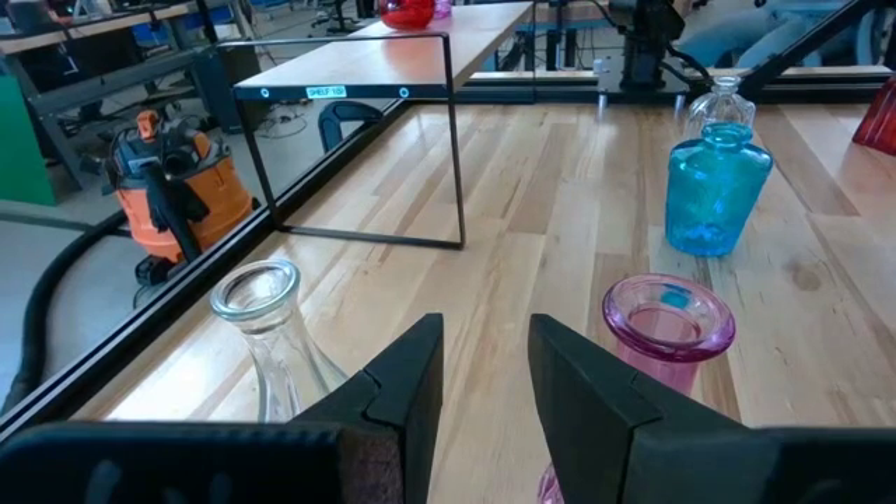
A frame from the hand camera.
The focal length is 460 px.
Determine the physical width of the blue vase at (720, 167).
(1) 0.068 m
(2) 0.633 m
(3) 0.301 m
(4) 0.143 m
(1) 0.068 m
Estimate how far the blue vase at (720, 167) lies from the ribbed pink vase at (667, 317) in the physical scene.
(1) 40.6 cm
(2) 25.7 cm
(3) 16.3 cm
(2) 25.7 cm
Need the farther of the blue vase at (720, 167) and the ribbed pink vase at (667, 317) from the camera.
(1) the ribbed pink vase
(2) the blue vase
(2) the blue vase
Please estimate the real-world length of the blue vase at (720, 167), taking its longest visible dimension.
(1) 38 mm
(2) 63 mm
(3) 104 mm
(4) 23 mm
(3) 104 mm
